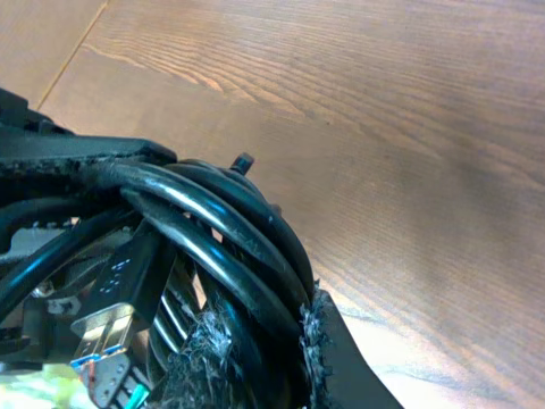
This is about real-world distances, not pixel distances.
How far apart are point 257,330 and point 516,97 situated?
0.425 metres

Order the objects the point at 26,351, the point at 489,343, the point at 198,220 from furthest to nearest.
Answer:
the point at 26,351 > the point at 489,343 > the point at 198,220

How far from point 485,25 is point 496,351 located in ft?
1.156

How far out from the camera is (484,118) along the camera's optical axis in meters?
0.395

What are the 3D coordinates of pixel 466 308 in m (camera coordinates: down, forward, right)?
(0.095, 0.345, 0.177)

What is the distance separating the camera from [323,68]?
0.510m

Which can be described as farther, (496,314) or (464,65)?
(464,65)

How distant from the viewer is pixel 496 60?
0.410 meters

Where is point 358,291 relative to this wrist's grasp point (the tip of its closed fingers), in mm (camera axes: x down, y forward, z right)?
(57, 296, 94)

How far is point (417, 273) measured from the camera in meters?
0.373

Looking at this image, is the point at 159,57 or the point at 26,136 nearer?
the point at 26,136

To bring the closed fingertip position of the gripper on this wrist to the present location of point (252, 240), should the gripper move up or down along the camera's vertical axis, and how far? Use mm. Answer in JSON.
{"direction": "up", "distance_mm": 26}

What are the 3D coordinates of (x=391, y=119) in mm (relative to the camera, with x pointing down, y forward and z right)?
(-100, 440, 140)

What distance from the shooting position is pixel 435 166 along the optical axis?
40.0cm

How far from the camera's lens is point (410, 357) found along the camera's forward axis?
350mm

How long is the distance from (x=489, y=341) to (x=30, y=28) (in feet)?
3.288

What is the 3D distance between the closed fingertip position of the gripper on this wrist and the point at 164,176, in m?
0.047

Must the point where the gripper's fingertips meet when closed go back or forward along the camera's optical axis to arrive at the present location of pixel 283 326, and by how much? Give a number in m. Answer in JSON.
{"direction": "back", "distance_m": 0.018}

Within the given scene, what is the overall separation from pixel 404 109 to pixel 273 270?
0.404 meters

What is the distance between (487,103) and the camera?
399 millimetres

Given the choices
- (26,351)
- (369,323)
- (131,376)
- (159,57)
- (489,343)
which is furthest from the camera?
(159,57)

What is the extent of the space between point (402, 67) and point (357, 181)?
0.511 ft

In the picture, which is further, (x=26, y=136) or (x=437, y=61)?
(x=437, y=61)

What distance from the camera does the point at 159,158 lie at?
0.106 metres

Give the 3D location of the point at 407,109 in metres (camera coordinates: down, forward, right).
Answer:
(-0.111, 0.436, 0.157)

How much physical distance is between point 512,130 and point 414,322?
0.216 metres

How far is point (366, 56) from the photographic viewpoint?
486mm
